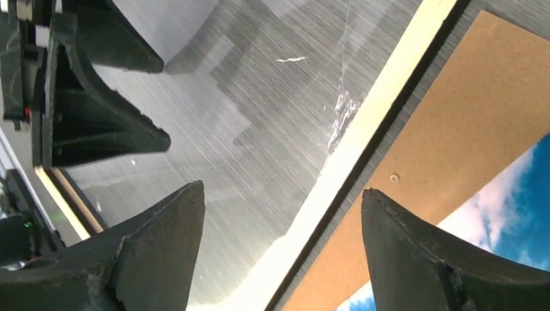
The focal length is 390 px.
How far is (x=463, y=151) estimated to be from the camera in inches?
7.97

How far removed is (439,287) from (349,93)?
182 mm

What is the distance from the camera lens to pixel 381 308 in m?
0.117

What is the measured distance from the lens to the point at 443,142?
0.208m

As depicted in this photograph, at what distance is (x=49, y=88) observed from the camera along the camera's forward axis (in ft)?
0.676

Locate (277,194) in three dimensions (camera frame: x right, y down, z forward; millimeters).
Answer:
(2, 29, 284)

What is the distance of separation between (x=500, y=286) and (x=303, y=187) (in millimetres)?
219

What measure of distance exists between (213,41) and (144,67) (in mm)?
68

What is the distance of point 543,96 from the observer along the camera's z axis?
17.9 cm

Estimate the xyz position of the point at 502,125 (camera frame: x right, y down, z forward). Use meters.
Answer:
(0.115, -0.015, 0.190)

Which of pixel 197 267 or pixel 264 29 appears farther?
pixel 197 267

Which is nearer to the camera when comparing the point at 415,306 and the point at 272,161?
the point at 415,306

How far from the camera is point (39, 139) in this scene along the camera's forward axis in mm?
226

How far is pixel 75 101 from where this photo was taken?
0.757 feet

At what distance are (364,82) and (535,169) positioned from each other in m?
0.103

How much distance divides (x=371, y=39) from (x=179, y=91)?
0.177 meters

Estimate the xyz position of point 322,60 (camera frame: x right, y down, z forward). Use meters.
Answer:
(0.031, -0.062, 0.250)

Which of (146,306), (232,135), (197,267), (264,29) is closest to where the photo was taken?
(146,306)

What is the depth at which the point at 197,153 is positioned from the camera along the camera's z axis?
0.331 metres

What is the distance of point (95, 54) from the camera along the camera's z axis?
30.8 centimetres

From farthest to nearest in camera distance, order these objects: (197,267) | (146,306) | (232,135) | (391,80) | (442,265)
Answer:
(197,267) → (232,135) → (391,80) → (146,306) → (442,265)

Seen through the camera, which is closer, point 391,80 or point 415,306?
point 415,306

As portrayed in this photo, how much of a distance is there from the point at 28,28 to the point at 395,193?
229 millimetres
